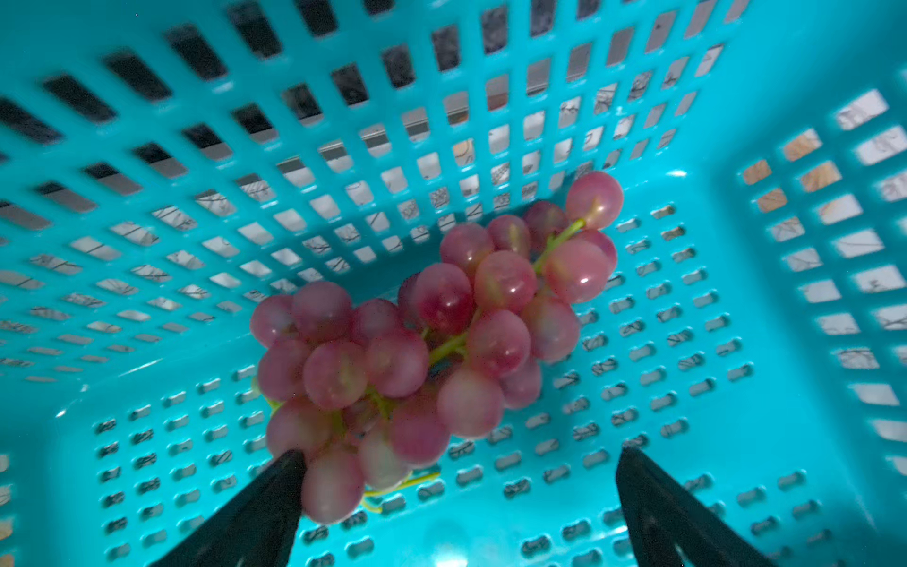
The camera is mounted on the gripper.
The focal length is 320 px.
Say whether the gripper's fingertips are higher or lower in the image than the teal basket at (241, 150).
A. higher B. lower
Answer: B
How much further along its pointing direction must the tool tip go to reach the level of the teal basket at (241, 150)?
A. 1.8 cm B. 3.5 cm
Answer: A
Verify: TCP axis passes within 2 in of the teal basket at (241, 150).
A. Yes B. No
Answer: B
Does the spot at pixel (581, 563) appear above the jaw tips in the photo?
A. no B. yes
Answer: A
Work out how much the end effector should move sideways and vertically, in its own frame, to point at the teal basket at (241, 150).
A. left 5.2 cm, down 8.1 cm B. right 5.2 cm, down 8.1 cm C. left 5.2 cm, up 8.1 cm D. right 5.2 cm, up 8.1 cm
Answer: C
